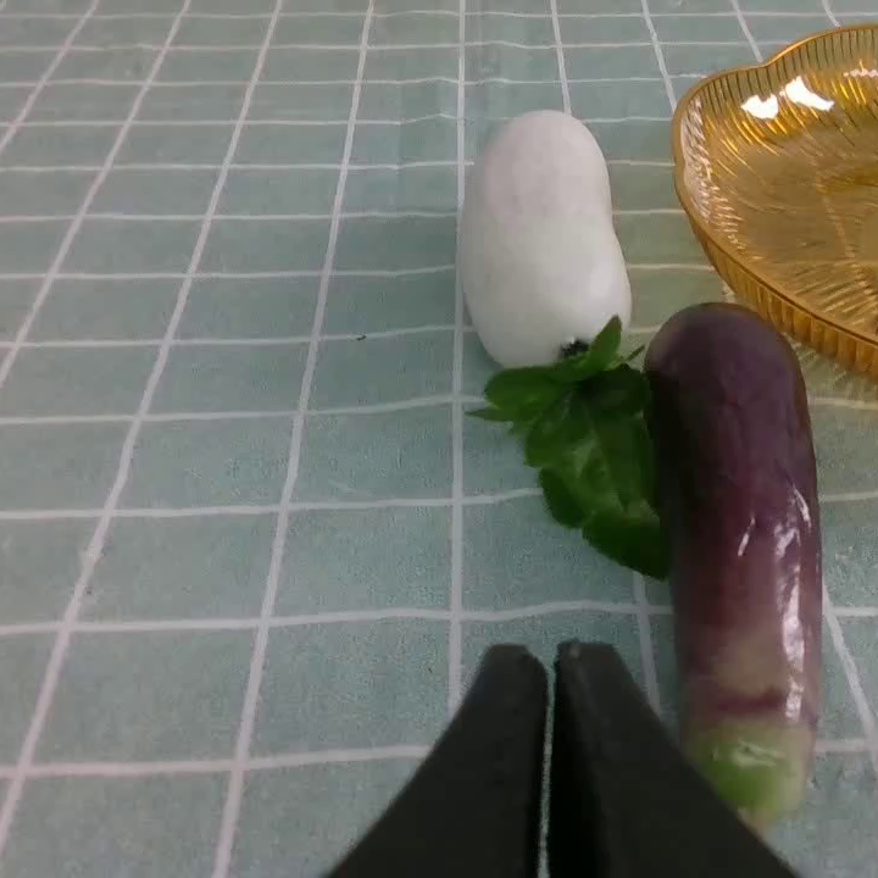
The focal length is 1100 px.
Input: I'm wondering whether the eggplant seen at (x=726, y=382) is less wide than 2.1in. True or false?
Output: True
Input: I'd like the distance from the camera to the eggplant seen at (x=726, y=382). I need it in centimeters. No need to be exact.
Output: 27
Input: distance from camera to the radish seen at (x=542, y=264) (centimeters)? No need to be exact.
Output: 30
